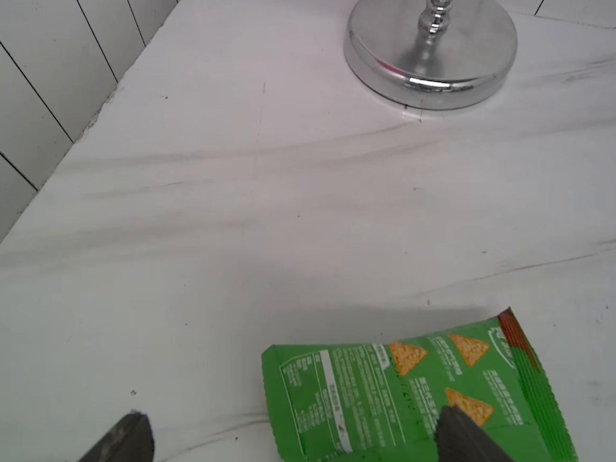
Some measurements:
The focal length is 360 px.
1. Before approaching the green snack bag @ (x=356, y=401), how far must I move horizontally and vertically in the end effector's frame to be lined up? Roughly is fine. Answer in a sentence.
Shift 3 cm to the right and 5 cm down.
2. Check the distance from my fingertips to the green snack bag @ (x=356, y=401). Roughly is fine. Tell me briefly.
7 cm.
